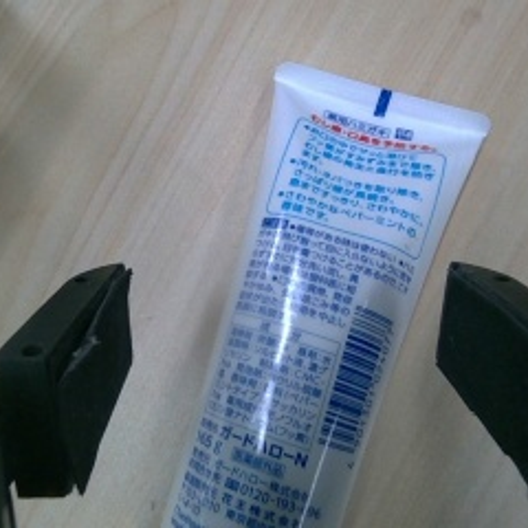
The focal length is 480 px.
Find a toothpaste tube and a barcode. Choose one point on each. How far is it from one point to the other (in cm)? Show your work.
Toothpaste tube: at (370, 150), depth ~ 13.1 cm
Barcode: at (370, 331), depth ~ 10.9 cm
Offset in the image plane ~ 4.7 cm
Depth offset = 13.1 - 10.9 = 2.2 cm
Total distance = sqrt(offset in the image plane**2 + depth offset**2) = sqrt(4.7**2 + 2.2**2) = 5.2 cm
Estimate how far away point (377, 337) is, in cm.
11.0
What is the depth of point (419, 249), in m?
0.118
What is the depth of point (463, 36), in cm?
14.4
